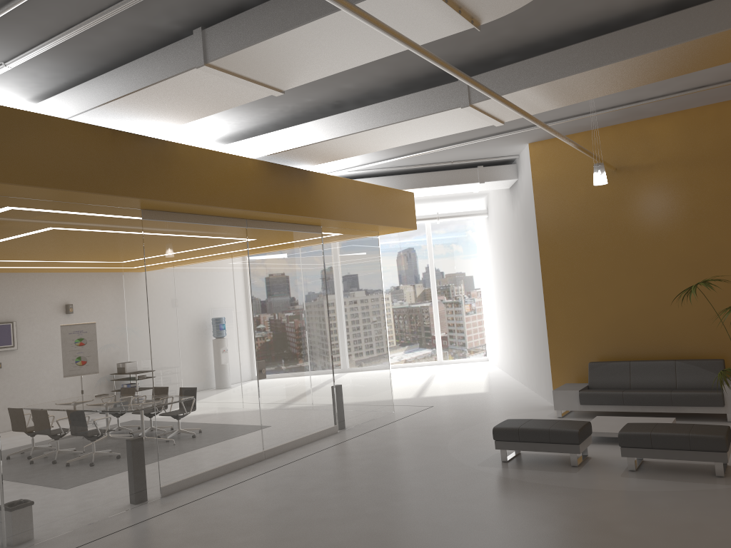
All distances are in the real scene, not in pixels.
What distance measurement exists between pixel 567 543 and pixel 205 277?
517 cm

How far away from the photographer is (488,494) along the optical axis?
6.24 meters

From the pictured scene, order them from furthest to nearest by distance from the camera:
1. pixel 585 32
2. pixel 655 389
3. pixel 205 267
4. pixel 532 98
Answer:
pixel 655 389, pixel 205 267, pixel 532 98, pixel 585 32

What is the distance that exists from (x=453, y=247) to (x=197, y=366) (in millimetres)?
12296

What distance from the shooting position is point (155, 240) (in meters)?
7.42

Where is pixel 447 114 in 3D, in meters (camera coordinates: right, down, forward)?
(0.92, -1.79, 7.10)

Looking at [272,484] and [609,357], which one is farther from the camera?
[609,357]

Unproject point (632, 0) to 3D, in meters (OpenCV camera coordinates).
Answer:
(2.41, -2.47, 5.72)

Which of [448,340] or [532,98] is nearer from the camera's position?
[532,98]

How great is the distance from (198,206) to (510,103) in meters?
3.71

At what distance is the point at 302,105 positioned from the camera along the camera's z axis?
25.8ft

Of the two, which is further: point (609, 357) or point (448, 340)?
point (448, 340)

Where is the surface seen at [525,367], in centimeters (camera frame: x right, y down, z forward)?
(329, 194, 1306)

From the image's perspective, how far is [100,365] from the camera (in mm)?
6653

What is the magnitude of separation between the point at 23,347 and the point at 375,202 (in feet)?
20.0

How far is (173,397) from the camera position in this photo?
7408mm

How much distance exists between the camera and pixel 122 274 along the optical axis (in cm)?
699

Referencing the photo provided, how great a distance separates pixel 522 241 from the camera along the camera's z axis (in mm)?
12138

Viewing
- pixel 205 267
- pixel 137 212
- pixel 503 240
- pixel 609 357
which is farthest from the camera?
pixel 503 240

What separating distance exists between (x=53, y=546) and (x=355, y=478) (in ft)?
10.2

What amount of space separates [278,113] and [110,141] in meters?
2.32

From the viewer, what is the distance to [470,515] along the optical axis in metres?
5.69

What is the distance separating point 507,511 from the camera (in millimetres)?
5724
